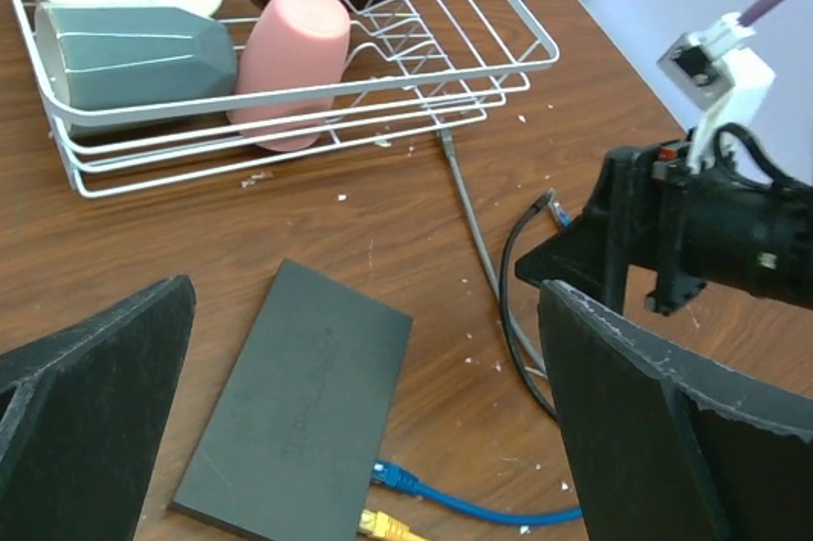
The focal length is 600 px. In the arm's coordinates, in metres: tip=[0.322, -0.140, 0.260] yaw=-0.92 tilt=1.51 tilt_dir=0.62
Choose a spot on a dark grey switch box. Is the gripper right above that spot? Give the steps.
Dark grey switch box: pixel (283, 460)
Where the gripper would land: (217, 483)
Error right in the picture ≈ 0.034 m
Error up in the picture ≈ 0.015 m
Picture right, in the arm's axes = (cos(yaw), sin(yaw)) = (cos(-0.92), sin(-0.92)) = (0.606, -0.796)
Picture up, in the arm's axes = (-sin(yaw), cos(yaw)) = (0.796, 0.606)
Move = error right · picture right + error up · picture up = 0.034 · (0.606, -0.796) + 0.015 · (0.796, 0.606) = (0.033, -0.018) m
New position = tip + move = (0.322, -0.140) + (0.033, -0.018) = (0.355, -0.158) m
Distance to move = √(0.033² + (-0.018)²) = 0.038 m
Lined up (within 0.02 m)? 0.038 ≥ 0.02, so no
